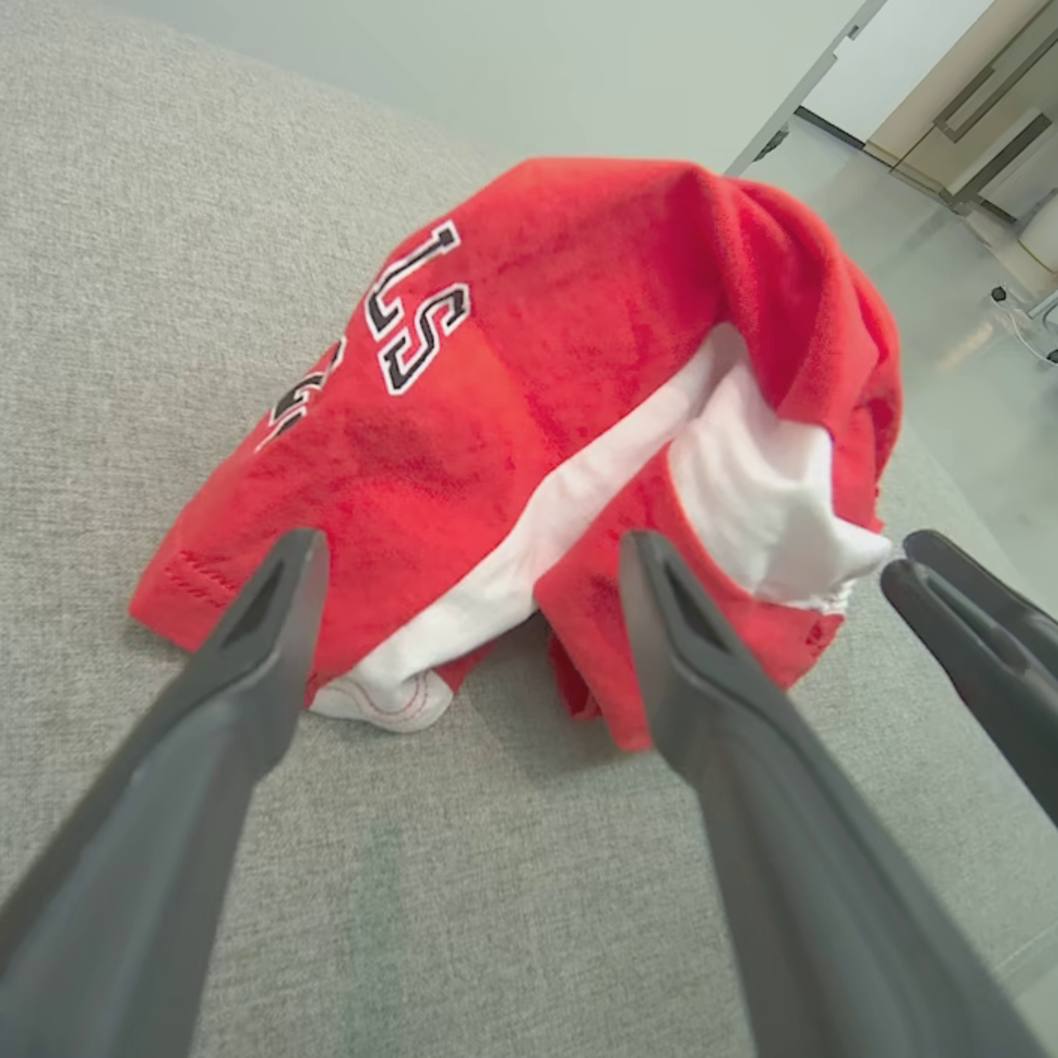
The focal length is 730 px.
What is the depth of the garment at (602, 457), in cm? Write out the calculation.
Real size ≈ 13.8 cm
Endpoints: (384, 726), (805, 209)
Size in pixels = √((805 - 384)² + (726 - 209)²) = 667 px
Distance = focal length · real size / size in pixels = 730 · 13.8 / 667 = 15.1 cm
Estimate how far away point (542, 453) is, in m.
0.150
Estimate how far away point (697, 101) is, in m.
0.779
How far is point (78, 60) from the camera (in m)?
0.259
